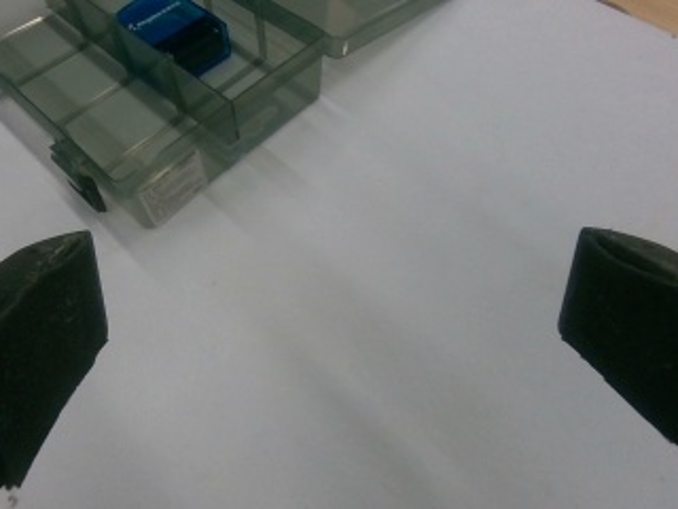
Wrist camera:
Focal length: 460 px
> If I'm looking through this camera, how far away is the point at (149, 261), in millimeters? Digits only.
211
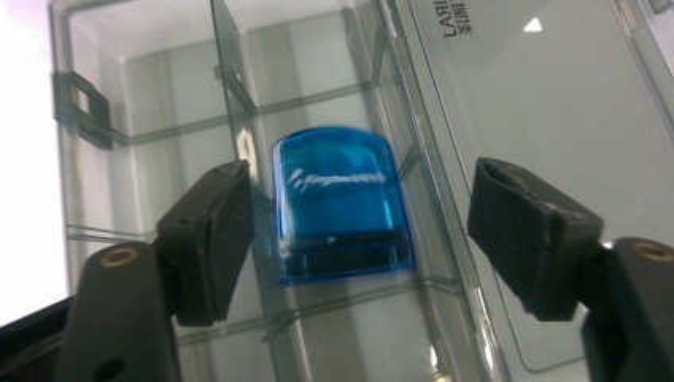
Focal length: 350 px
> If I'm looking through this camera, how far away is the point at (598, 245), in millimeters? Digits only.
72
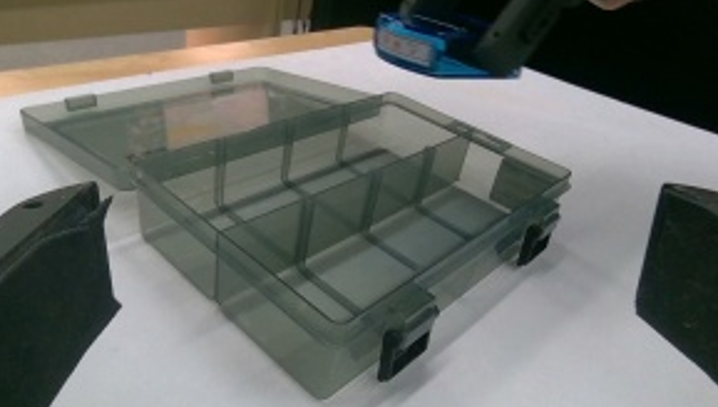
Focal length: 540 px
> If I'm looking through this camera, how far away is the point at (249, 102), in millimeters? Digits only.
413
